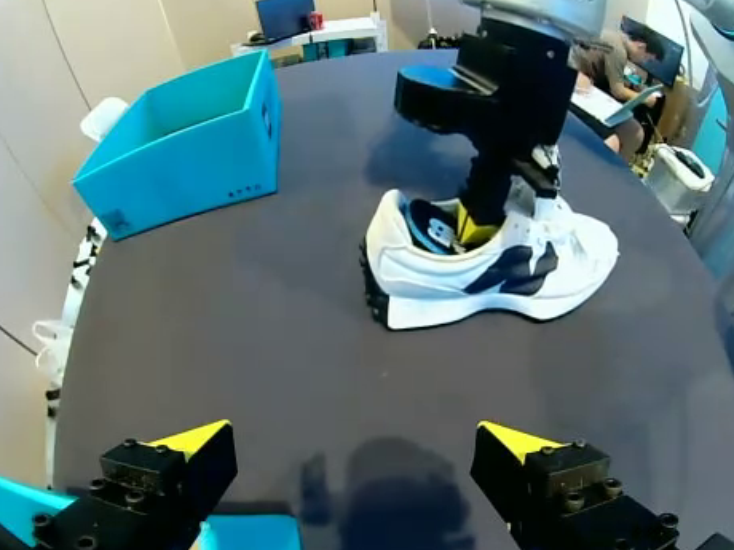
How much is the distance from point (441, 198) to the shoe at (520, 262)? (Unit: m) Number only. 0.192
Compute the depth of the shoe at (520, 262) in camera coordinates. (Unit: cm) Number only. 26.8
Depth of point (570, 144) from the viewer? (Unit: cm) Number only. 51.9
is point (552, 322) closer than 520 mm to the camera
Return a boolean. true
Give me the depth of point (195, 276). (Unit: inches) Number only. 15.2
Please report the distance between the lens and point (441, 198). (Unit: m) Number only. 0.434
